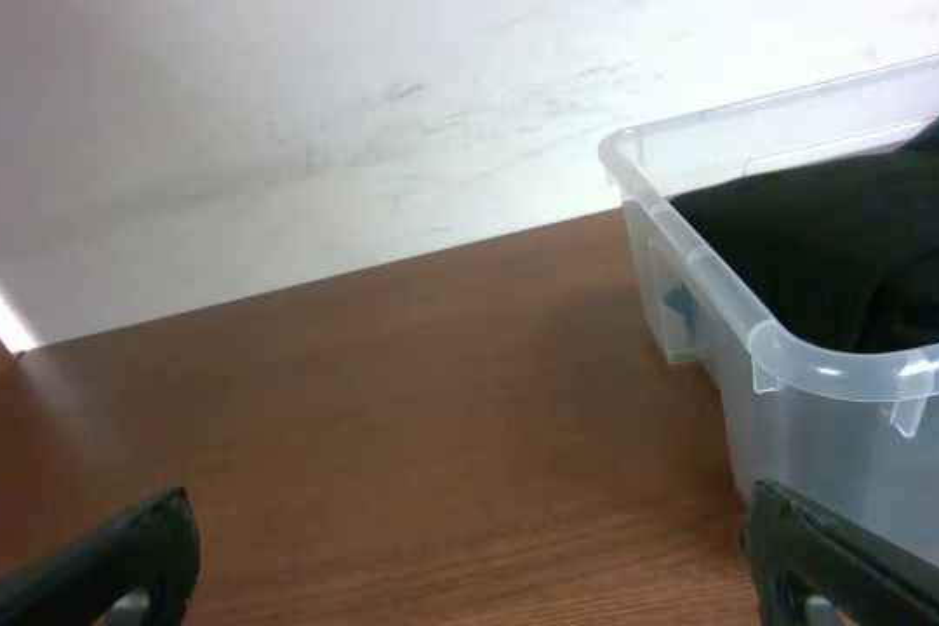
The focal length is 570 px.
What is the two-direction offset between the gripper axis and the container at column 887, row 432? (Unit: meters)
Shift 0.125 meters to the right and 0.034 meters down.
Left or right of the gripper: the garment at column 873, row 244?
Should be right.
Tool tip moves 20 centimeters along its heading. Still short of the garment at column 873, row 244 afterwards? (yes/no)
no
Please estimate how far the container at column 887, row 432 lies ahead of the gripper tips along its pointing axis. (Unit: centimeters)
It's 6.5 centimeters.
